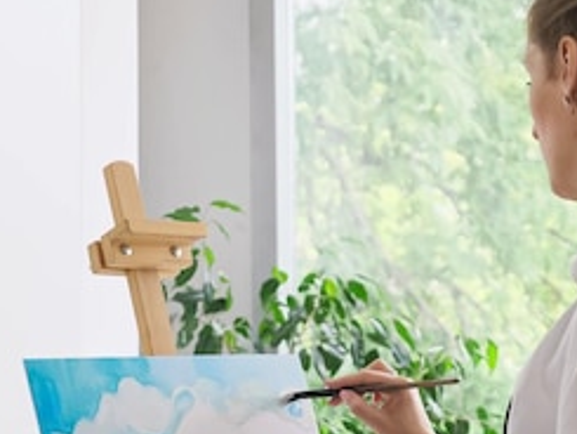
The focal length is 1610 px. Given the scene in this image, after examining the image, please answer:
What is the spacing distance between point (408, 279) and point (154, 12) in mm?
825

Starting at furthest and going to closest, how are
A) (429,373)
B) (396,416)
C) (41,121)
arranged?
(429,373) > (41,121) > (396,416)

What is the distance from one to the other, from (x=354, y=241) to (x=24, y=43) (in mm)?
1203

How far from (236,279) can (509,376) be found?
66 centimetres

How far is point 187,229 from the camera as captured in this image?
2.14 m

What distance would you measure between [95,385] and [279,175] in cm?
172

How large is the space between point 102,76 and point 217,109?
523mm

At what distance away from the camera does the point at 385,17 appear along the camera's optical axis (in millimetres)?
3547

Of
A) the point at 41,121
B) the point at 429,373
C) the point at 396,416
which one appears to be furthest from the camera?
the point at 429,373

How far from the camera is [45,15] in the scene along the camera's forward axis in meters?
2.63

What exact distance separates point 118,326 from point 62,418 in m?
1.24

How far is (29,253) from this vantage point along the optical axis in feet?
8.35

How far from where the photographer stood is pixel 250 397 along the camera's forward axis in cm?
206

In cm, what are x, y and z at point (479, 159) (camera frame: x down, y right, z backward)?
(-12, 41, -342)

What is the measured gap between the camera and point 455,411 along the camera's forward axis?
3349mm

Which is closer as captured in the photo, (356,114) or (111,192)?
(111,192)

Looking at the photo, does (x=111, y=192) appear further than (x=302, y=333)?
No

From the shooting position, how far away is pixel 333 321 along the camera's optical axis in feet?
10.3

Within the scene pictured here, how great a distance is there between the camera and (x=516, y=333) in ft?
10.9

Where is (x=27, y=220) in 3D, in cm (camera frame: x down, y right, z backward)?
(1, -41, -254)

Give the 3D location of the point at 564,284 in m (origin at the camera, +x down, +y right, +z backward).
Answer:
(0.14, 0.57, -3.28)

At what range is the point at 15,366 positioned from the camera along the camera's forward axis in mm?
2434
